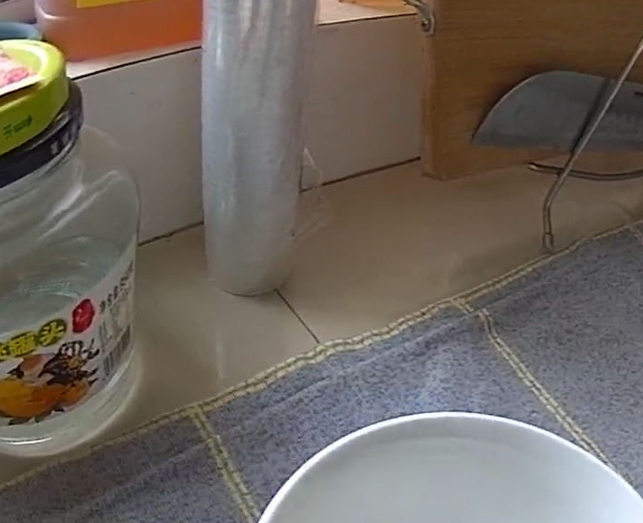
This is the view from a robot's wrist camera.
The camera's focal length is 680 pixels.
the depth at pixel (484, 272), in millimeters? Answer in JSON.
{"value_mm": 373}
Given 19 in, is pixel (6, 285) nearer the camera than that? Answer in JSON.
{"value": true}
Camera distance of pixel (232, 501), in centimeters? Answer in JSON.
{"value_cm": 25.6}
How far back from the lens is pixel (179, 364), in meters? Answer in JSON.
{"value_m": 0.312}
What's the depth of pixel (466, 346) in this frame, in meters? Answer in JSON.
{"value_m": 0.322}
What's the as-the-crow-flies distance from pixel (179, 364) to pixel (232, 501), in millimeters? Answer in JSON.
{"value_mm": 79}
